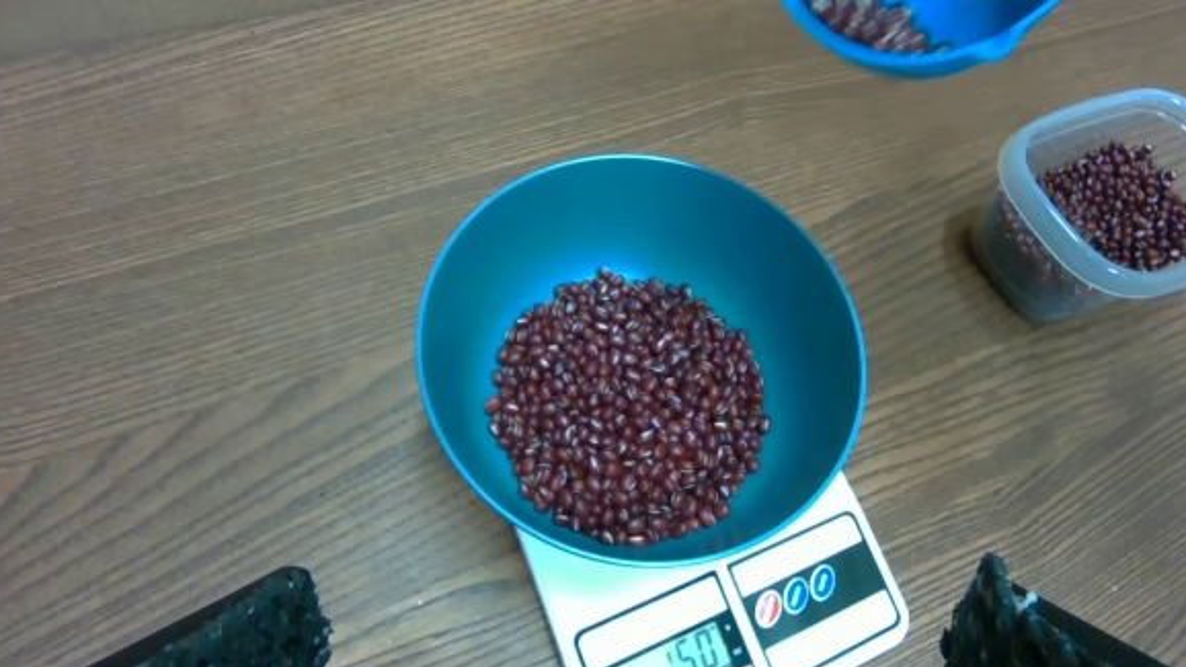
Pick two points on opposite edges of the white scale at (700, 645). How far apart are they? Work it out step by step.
Actual size ≈ 15.5 cm
Edges: (559, 646), (896, 583)
Apparent size = √((896 − 559)² + (646 − 583)²) = 343 px
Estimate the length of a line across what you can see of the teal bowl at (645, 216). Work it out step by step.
Actual size ≈ 16.5 cm
Edges: (417, 360), (866, 360)
Apparent size = 866 − 417 = 449 px
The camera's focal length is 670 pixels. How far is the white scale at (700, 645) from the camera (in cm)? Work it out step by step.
Distance from the camera = focal length × actual size ÷ apparent size = 670 × 15.5 ÷ 343 = 30.3 cm
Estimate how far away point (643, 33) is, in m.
0.461
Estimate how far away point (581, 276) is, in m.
0.317
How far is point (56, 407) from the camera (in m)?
0.301
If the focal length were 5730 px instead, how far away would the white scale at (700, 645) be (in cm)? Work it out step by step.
Distance from the camera = focal length × actual size ÷ apparent size = 5730 × 15.5 ÷ 343 = 258.9 cm
